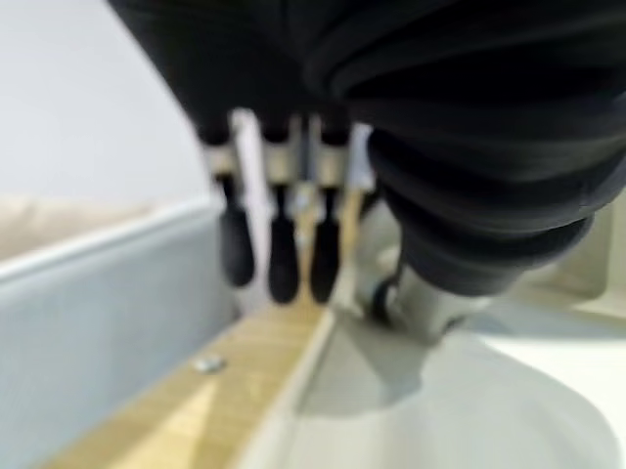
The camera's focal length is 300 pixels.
Question: What's the z-distance of the spot at x=316, y=100 from the camera? Give it in m. Number only.
Answer: 0.093

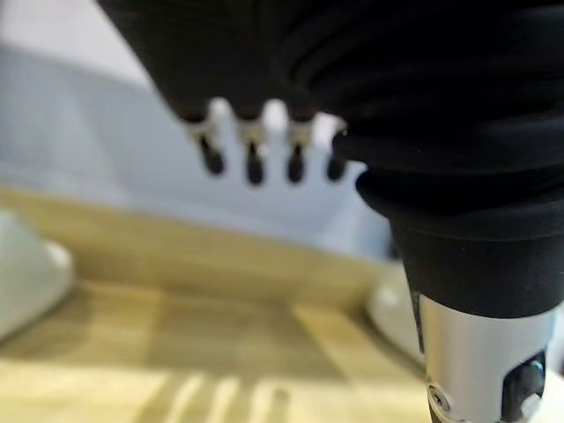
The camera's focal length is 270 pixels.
Question: What's the z-distance of the spot at x=334, y=144 from the camera? Give it in m. Number only.
Answer: 0.074

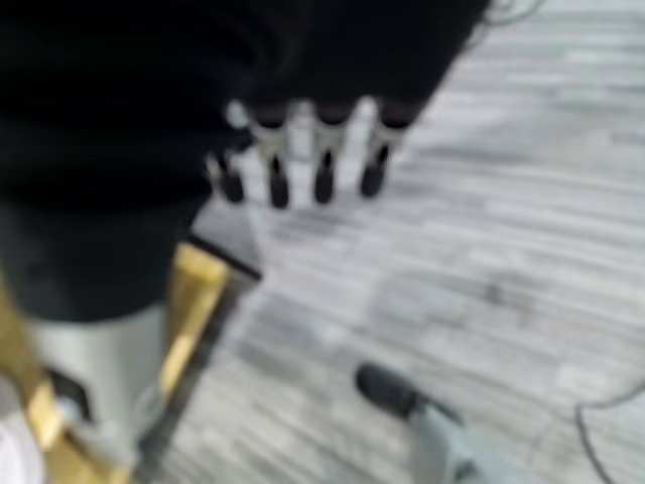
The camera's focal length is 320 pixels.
Question: What's the z-distance of the spot at x=279, y=177 from the camera? Give it in m. Number only.
Answer: 0.161

